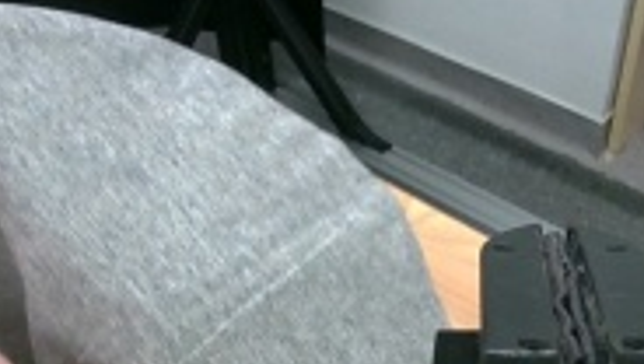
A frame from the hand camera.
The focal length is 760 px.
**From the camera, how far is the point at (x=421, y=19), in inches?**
66.0 in

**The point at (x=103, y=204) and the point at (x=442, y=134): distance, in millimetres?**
1401 mm

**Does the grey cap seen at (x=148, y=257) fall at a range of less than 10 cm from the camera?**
no

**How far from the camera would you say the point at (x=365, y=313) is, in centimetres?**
21.8 cm

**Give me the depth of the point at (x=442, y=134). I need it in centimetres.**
157.6 cm

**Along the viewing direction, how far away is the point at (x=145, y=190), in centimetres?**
21.8 cm

